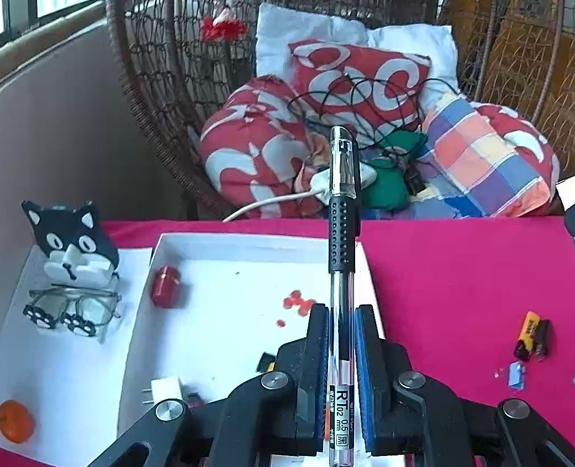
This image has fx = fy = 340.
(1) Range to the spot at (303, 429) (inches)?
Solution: 2.7
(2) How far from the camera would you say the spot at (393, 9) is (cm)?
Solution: 83.8
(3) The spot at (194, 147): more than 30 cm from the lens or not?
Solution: yes
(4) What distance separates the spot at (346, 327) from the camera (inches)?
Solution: 4.5
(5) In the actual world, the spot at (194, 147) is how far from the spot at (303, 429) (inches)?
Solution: 21.0
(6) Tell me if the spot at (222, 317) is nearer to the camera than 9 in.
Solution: no
